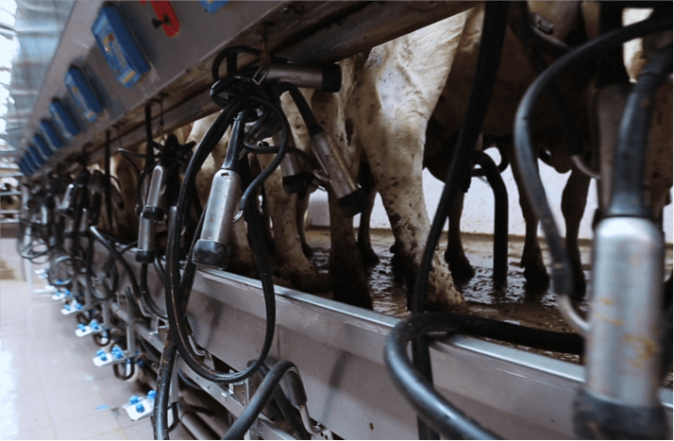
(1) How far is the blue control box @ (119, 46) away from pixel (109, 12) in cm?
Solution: Approx. 8.1 centimetres
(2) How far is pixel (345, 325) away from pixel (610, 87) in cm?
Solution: Approx. 46.1 centimetres
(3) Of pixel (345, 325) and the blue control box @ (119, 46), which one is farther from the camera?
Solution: The blue control box @ (119, 46)
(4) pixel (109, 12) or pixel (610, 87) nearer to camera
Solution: Pixel (610, 87)
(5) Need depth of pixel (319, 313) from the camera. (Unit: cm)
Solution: Approx. 76.0 centimetres
